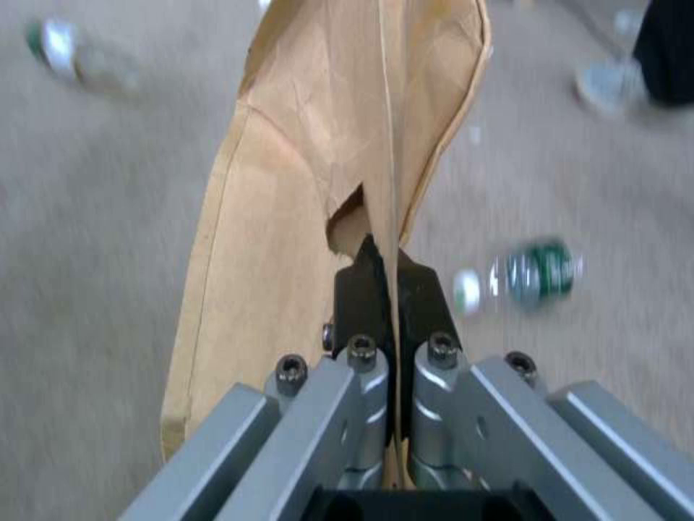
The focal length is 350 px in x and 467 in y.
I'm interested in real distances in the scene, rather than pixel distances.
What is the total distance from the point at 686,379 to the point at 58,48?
97.3 centimetres

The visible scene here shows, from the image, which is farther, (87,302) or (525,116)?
(525,116)

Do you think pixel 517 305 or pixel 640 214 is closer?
pixel 517 305

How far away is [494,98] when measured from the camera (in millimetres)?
810

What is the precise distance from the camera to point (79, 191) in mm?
482

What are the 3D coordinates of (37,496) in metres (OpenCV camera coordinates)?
(-0.259, 0.150, 0.296)

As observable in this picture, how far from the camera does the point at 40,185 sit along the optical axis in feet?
1.565

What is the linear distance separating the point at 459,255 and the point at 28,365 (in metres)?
0.520

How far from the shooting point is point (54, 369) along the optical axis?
0.353 metres

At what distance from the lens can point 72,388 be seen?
345 millimetres

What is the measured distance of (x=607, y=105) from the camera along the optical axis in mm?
853

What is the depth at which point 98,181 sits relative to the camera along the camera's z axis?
1.630ft

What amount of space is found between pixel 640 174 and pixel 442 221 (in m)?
0.487

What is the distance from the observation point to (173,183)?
51.6 centimetres

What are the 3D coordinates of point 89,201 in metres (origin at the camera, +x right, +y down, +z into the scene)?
(-0.347, -0.059, 0.475)

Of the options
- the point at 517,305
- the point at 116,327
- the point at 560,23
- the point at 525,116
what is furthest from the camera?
the point at 560,23

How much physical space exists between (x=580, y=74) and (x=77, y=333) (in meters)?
1.169

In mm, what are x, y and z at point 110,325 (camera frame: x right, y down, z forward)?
(-257, 55, 385)

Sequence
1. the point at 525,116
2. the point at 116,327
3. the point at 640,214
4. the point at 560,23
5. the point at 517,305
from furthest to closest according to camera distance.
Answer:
the point at 560,23
the point at 525,116
the point at 640,214
the point at 517,305
the point at 116,327

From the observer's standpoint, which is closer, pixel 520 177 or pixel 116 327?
pixel 116 327

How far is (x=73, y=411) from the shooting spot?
0.334 metres

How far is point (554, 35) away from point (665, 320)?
0.848m

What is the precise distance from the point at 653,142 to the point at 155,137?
1040 mm
